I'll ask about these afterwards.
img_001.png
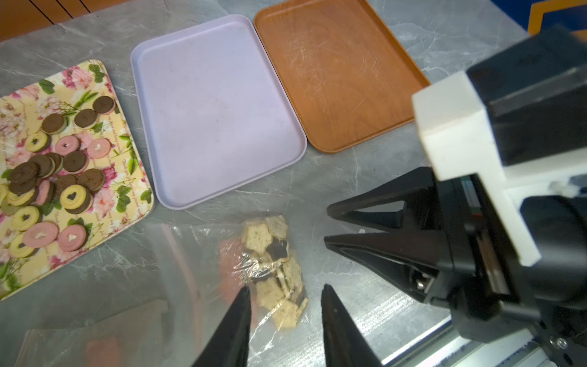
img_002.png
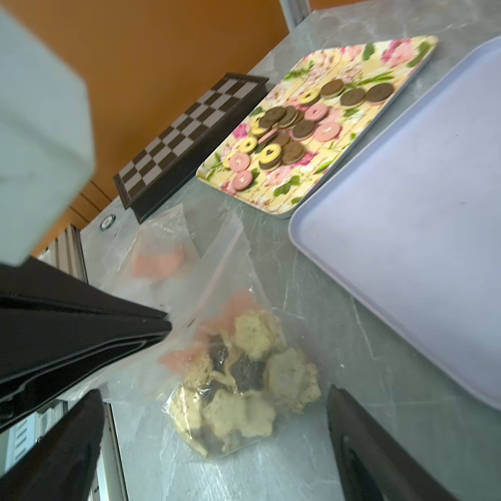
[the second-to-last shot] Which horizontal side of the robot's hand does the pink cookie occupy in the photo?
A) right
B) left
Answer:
B)
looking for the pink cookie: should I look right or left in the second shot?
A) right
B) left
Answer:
A)
